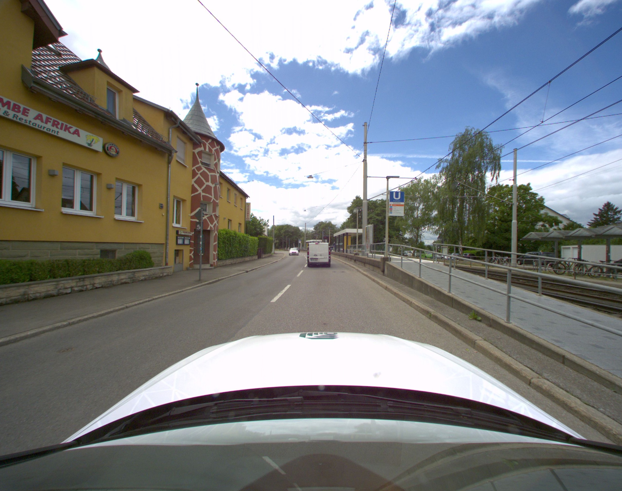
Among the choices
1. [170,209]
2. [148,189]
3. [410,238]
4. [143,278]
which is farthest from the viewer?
[410,238]

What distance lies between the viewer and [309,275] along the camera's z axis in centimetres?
1273

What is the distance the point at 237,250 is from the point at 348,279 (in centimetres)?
1257

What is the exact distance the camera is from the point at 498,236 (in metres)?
37.2

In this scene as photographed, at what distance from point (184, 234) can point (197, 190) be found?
109 inches

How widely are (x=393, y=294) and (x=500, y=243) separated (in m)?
40.1

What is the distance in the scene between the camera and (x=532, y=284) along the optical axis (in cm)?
1082

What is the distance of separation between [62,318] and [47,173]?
209 inches

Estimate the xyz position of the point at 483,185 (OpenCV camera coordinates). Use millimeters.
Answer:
(17408, -5989, 24063)

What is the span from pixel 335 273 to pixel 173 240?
889 cm

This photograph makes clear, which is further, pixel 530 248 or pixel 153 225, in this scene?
pixel 530 248

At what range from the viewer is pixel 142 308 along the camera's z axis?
592 centimetres

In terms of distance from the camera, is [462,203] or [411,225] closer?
[462,203]

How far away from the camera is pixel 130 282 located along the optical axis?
9.00m

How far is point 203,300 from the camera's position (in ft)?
21.9

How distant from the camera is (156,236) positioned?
430 inches

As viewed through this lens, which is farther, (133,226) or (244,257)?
(244,257)

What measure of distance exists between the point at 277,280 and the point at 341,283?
3.04m

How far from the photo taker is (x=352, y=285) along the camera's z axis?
9.28 meters

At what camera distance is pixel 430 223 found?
3807 cm

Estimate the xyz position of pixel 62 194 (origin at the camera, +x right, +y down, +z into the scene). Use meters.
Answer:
(-8.18, -1.57, 7.52)

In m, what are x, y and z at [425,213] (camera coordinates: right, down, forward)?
(17.80, -4.90, 37.67)

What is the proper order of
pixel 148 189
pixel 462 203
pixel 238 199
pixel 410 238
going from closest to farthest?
1. pixel 148 189
2. pixel 462 203
3. pixel 238 199
4. pixel 410 238
